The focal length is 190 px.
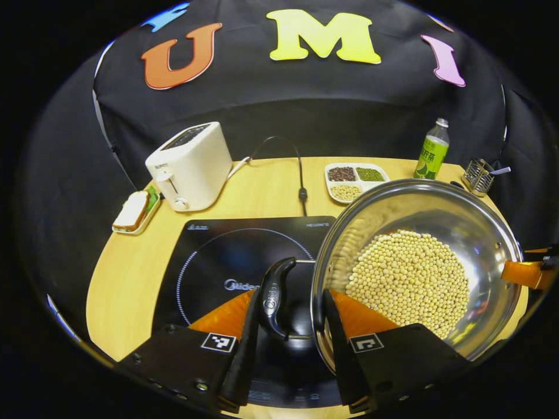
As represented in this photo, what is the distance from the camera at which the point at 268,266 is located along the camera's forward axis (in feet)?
0.739

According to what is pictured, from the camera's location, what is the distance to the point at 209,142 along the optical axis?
36.5 cm

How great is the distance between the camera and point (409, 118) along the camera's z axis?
0.449 meters

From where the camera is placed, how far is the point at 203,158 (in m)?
0.346

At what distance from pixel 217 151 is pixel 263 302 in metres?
0.401

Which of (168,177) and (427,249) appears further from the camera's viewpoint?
(168,177)

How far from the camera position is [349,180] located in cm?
38.9

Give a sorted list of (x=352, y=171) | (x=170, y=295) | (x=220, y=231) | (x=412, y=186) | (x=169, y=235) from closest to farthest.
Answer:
(x=412, y=186) < (x=170, y=295) < (x=220, y=231) < (x=169, y=235) < (x=352, y=171)

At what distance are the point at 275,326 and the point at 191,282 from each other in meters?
0.167

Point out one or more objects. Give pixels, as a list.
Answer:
- black glass induction cooktop [218, 262]

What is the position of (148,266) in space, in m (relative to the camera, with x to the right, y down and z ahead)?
(-0.261, 0.123, 0.284)

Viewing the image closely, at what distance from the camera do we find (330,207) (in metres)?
0.350

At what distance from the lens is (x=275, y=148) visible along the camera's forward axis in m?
0.569

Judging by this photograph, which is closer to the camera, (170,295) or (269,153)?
(170,295)

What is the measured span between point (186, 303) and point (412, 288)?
10.52 inches

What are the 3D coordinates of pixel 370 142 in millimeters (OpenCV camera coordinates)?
(298, -259, 537)

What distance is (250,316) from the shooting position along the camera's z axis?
92 mm

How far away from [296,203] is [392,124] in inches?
18.41
